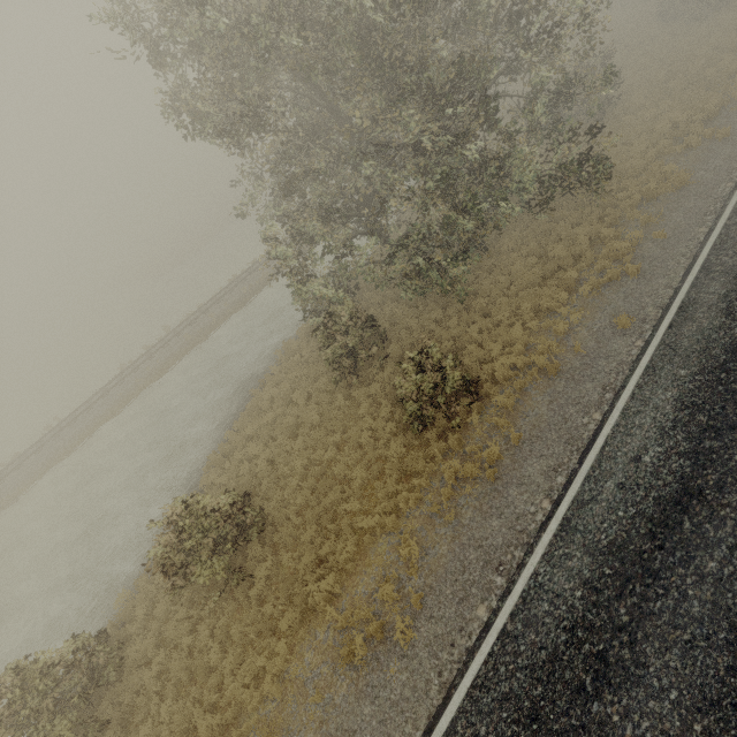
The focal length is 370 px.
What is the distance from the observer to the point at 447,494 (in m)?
10.4

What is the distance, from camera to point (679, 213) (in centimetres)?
1424

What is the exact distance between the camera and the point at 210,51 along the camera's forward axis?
35.7ft

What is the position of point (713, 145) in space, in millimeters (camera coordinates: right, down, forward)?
(15180, -9807, 16219)

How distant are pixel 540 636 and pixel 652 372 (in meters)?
7.39

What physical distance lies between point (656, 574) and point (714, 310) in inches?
309

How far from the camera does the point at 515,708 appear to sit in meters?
6.87

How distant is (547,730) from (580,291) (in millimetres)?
12316

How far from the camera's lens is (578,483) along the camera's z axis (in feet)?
29.9

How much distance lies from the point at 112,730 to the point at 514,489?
1266 cm

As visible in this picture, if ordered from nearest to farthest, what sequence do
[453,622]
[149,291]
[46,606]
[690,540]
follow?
1. [690,540]
2. [453,622]
3. [46,606]
4. [149,291]

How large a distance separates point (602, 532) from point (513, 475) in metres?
2.45

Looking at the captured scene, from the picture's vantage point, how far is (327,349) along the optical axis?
49.1 ft

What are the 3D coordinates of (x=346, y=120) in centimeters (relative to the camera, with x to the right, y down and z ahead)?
(-90, -992, 1473)

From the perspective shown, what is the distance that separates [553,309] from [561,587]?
9.48 metres

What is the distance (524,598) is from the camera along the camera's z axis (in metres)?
8.00

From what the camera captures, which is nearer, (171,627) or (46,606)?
(171,627)

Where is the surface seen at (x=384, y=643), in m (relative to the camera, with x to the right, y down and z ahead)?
(0.37, 6.54, 8.78)

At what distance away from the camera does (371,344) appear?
58.6 ft

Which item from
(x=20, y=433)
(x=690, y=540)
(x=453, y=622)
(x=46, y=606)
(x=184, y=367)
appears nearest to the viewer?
(x=690, y=540)
